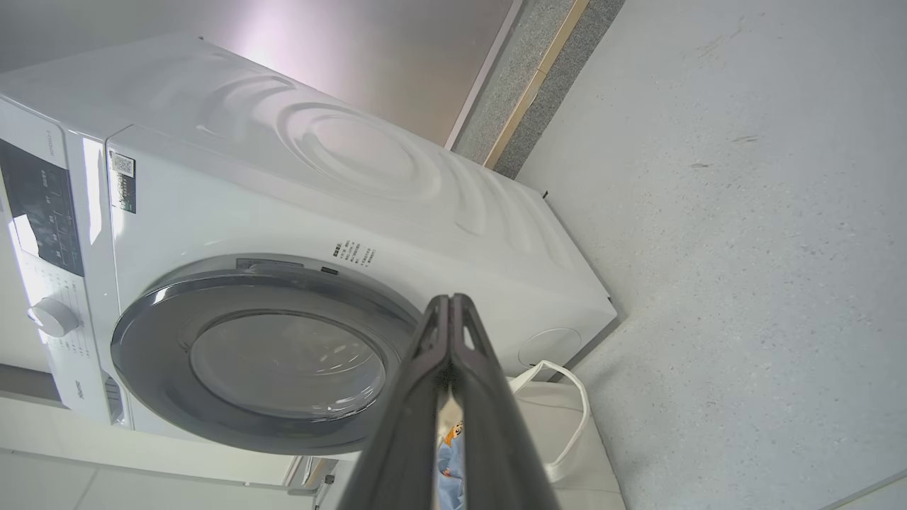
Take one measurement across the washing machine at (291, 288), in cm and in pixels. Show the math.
Actual size ≈ 68.8 cm
Edge pixels: (265, 451), (324, 94)
Size in pixels = √((324 − 265)² + (451 − 94)²) = 362 px
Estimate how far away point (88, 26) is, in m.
0.992
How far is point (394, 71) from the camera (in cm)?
123.0
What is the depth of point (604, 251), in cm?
69.3
